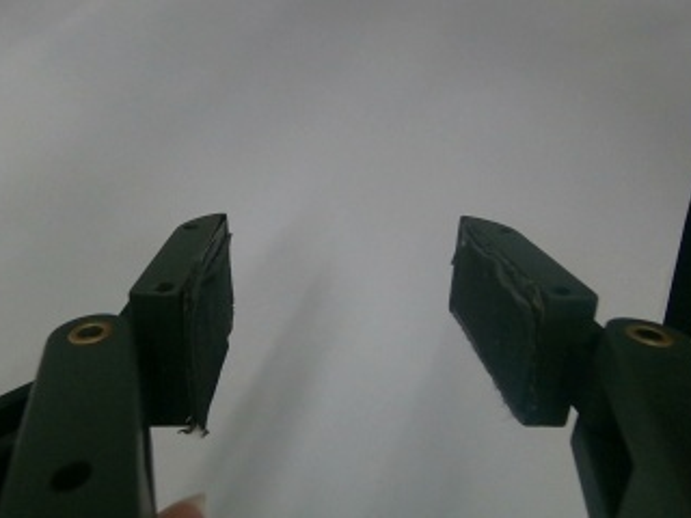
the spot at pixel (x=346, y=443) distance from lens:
15 centimeters
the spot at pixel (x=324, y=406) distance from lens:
16 centimeters
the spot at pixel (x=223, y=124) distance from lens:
19 centimeters
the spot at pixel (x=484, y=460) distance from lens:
16 centimeters
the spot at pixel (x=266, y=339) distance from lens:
16 centimeters
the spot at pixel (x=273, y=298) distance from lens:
17 centimeters
